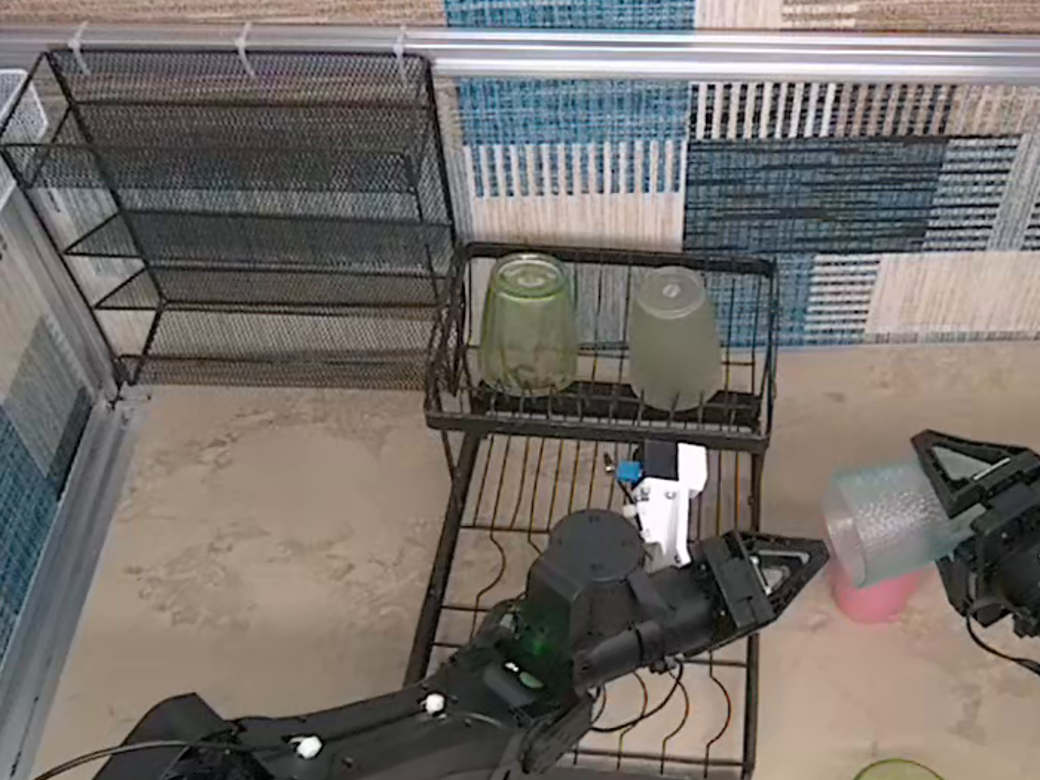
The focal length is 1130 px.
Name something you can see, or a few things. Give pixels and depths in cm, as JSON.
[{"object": "pale frosted green cup", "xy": [675, 308], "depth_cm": 85.6}, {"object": "black mesh shelf rack", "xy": [235, 216], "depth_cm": 112.8}]
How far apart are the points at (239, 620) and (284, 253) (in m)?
0.385
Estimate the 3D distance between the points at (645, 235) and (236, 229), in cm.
41.6
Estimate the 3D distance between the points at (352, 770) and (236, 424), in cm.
73.5
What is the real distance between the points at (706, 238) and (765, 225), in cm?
6.2
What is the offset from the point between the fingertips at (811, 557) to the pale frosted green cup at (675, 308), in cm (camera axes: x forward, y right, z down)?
5.2, -9.4, -18.5
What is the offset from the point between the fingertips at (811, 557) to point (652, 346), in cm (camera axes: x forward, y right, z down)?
12.6, -10.8, -16.4
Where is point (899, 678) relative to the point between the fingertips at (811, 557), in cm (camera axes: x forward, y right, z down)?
18.4, 11.1, 12.1
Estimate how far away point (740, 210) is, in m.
1.144
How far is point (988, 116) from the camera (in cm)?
106.5
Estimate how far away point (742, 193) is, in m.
1.129
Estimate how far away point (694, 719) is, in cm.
95.0
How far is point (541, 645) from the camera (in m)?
0.688
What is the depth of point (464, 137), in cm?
106.6
